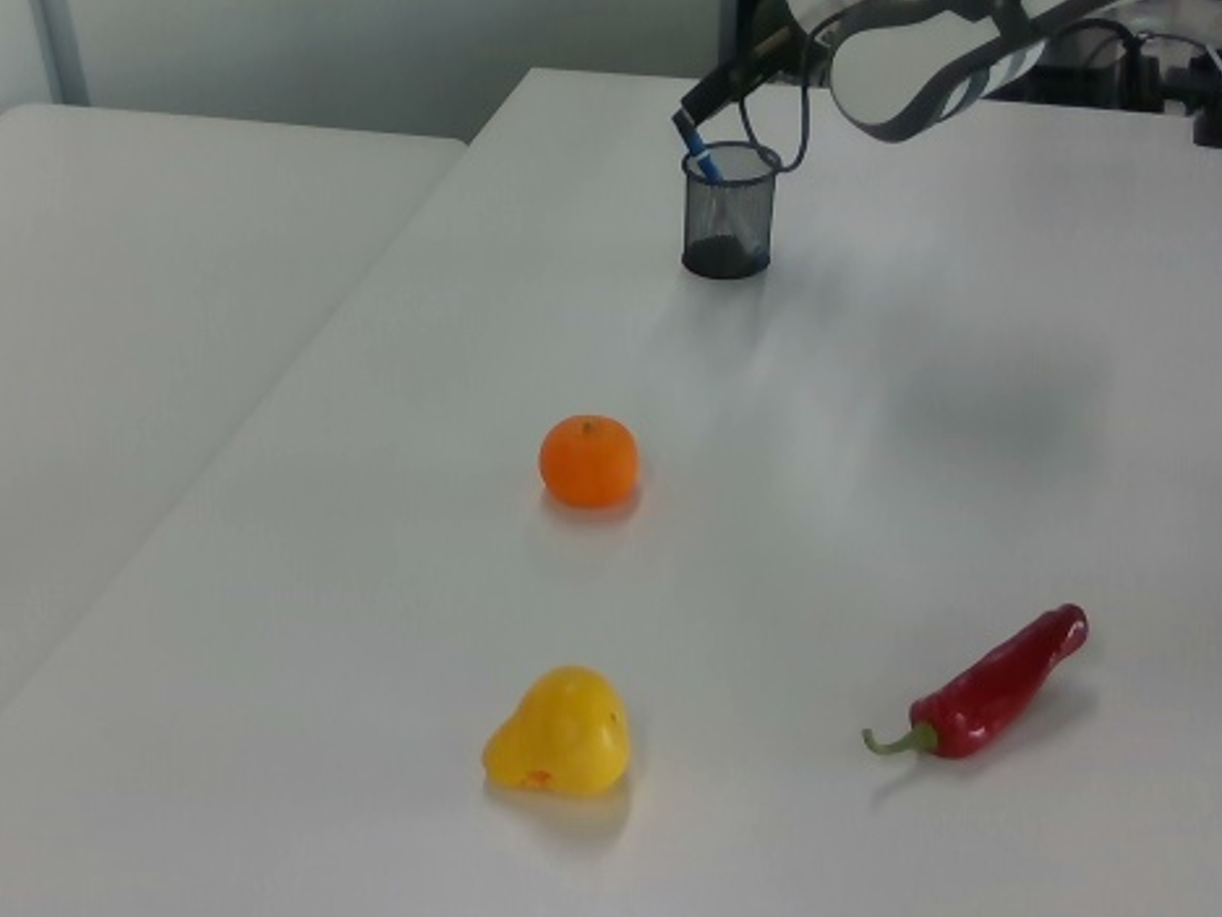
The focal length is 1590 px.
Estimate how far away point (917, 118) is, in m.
1.127
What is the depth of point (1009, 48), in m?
1.056
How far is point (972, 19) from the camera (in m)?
1.061
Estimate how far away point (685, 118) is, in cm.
138.8
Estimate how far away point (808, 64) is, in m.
1.301
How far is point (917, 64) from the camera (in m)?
1.099
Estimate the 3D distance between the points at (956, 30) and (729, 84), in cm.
26.6
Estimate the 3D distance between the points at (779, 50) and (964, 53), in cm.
24.4
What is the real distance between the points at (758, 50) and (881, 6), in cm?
19.6
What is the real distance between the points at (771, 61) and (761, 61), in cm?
1.0
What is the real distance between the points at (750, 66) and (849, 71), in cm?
20.5
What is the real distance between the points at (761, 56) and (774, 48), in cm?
1.6
